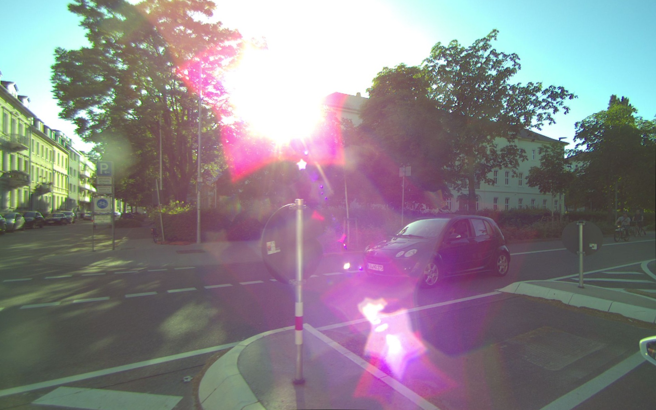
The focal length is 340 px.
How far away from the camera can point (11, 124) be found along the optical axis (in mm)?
37221

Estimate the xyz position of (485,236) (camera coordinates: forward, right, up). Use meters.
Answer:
(7.76, 3.57, -0.64)

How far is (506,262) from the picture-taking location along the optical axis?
26.9ft

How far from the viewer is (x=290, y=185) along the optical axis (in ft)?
85.1

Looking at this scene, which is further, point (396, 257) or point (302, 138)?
point (302, 138)

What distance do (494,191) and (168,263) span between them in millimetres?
51456

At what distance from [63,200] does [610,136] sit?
76566mm

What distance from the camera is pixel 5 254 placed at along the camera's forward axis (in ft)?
39.9

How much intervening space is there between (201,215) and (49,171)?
171 ft

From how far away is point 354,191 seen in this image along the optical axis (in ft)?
83.0

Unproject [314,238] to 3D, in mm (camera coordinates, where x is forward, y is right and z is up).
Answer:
(2752, -132, -243)

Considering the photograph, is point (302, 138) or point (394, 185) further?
point (394, 185)

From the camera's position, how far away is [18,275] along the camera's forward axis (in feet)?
25.0

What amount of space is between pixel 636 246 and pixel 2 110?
52804 mm

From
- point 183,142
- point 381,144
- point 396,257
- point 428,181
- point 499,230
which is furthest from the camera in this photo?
point 428,181

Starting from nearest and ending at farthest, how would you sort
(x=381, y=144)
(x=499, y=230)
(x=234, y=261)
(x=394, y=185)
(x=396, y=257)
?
(x=396, y=257) → (x=499, y=230) → (x=234, y=261) → (x=394, y=185) → (x=381, y=144)

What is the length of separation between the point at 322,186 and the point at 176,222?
10.6 meters

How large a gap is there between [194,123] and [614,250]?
19286 millimetres

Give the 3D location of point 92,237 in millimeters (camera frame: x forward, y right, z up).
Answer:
(19407, -13753, -1664)

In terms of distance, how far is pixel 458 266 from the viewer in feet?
23.6

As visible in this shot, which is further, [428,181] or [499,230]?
[428,181]

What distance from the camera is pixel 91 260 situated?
34.0 ft

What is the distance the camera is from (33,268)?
8867mm
